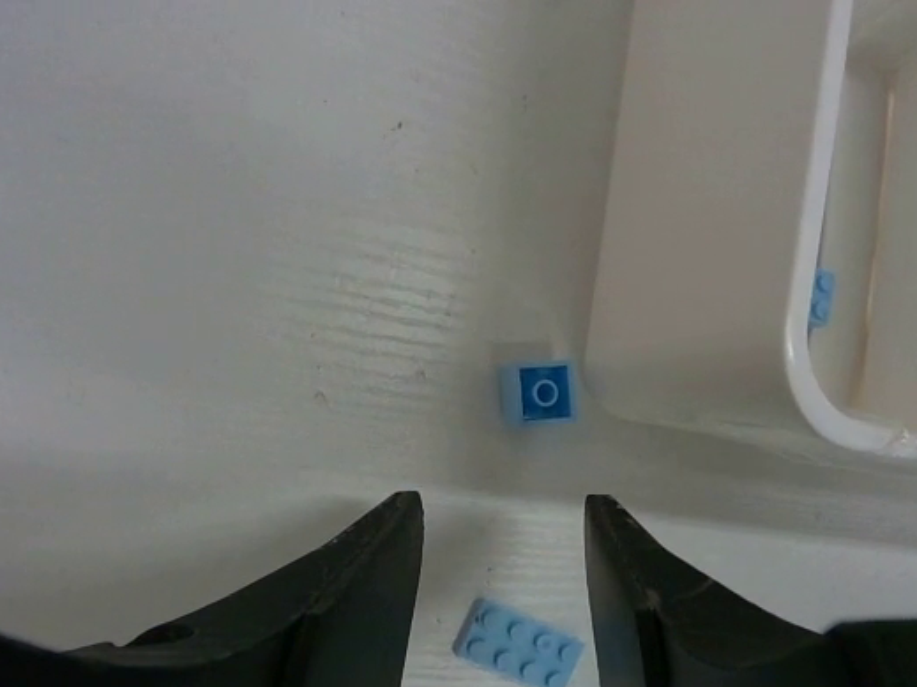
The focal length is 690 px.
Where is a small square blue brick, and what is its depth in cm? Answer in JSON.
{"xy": [541, 392], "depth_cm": 17.2}
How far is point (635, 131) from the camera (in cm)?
17.3
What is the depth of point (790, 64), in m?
0.11
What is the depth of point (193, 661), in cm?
5.8
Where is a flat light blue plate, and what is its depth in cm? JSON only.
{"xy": [522, 643], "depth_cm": 17.7}
